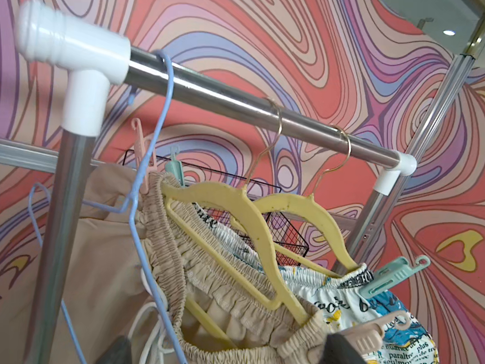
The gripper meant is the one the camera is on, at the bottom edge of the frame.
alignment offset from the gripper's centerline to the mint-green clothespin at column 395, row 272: 17.8cm right, 13.6cm down.
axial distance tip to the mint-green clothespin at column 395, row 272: 18.3cm.
